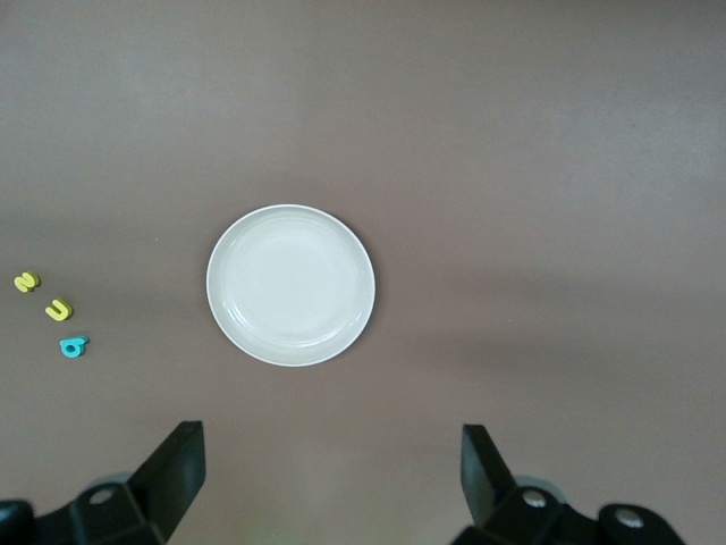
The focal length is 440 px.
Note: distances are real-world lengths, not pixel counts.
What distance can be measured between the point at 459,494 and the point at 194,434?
1.873ft

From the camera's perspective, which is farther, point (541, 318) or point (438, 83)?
point (541, 318)

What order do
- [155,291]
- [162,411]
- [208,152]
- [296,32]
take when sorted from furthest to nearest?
[162,411]
[155,291]
[208,152]
[296,32]

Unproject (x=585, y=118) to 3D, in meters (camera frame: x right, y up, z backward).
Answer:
(0.250, 0.177, -0.496)

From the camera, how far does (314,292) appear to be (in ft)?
1.779

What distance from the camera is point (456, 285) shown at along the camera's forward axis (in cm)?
54.4

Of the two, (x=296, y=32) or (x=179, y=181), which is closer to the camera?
(x=296, y=32)

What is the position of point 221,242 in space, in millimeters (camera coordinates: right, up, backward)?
(-166, 37, -506)

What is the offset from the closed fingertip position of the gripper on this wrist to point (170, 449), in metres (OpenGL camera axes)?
(-0.047, 0.008, 0.036)

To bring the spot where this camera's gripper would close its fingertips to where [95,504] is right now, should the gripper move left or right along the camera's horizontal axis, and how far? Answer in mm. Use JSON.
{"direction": "left", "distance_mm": 52}

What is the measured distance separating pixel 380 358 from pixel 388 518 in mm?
250

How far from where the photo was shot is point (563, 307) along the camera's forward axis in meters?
0.549

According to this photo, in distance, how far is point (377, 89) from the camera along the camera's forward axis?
49.0 centimetres

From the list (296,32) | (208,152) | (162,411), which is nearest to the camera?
(296,32)

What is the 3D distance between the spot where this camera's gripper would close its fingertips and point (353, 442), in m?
0.465

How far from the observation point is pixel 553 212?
1.713 feet

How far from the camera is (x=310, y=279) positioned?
0.539 m

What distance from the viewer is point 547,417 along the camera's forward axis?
23.05 inches

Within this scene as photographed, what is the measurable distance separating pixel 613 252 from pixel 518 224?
124mm

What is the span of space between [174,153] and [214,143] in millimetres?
50

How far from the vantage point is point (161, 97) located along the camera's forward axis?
1.617ft

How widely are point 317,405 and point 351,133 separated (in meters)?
0.350

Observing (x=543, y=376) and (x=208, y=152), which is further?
(x=543, y=376)

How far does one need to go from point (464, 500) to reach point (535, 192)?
1.418ft

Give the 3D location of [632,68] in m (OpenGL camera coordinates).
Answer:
(0.296, 0.229, -0.483)

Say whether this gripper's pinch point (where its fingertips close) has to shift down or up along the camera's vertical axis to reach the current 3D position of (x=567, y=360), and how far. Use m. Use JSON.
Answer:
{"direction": "down", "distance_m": 0.052}

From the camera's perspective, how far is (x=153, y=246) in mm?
535
